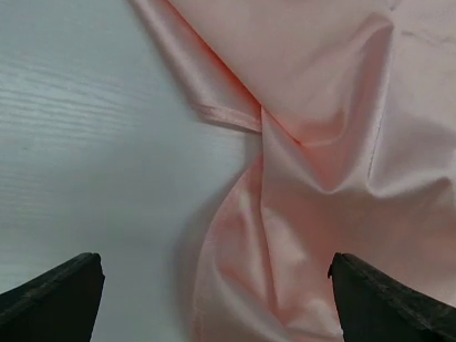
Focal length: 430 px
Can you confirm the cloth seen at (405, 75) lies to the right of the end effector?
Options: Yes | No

Yes

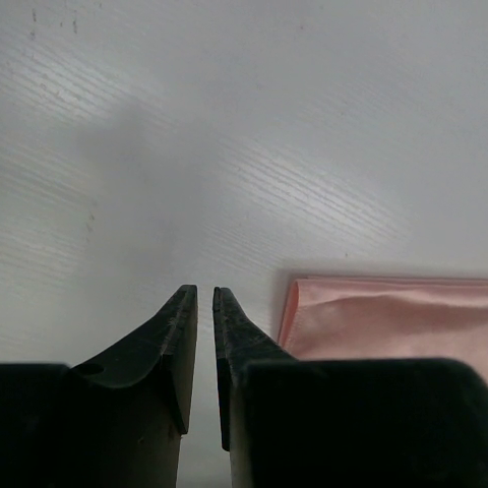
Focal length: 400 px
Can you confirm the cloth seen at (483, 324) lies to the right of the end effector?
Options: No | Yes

Yes

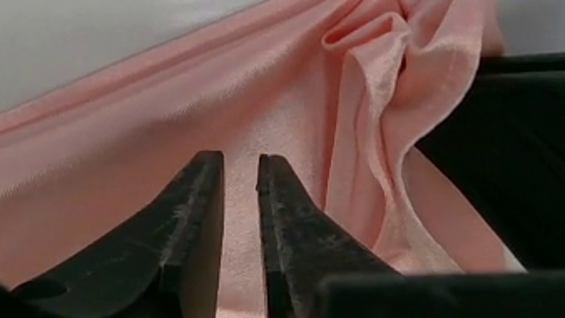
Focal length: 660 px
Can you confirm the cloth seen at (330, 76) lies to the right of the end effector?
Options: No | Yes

Yes

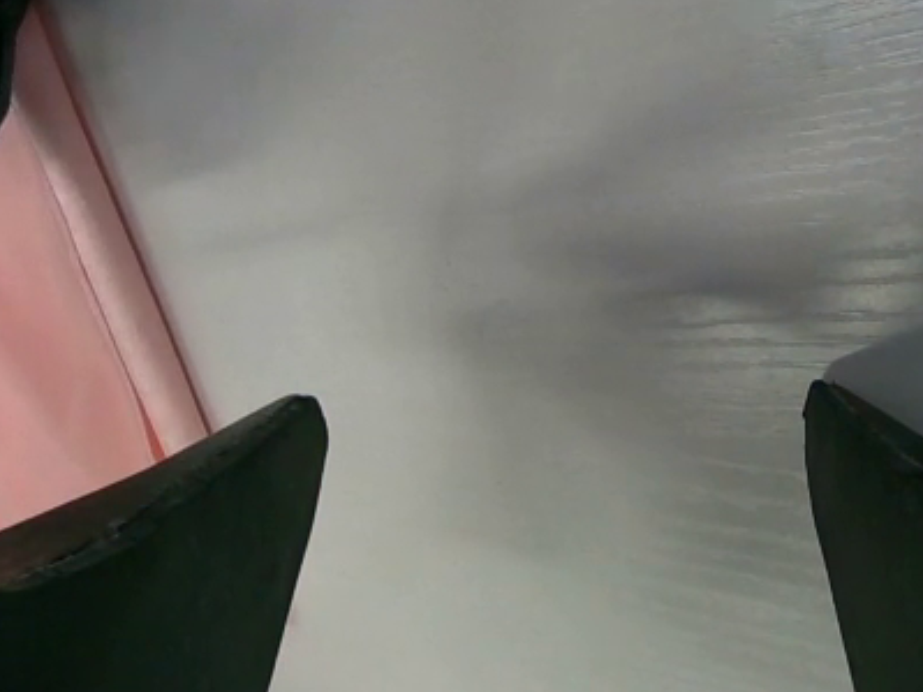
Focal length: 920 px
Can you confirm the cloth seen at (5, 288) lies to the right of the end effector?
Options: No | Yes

No

